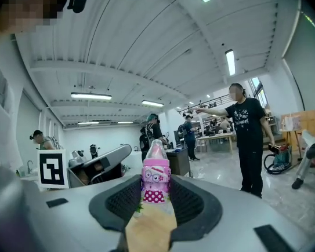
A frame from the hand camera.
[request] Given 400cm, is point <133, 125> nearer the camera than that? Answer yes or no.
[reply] no
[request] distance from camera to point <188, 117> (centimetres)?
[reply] about 288.4cm
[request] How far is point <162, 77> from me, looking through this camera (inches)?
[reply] about 101.1in
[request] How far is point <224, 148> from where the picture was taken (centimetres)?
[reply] about 325.4cm
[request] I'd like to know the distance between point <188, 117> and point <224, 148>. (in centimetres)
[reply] about 228.6cm
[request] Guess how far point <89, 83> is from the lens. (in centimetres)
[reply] about 199.8cm
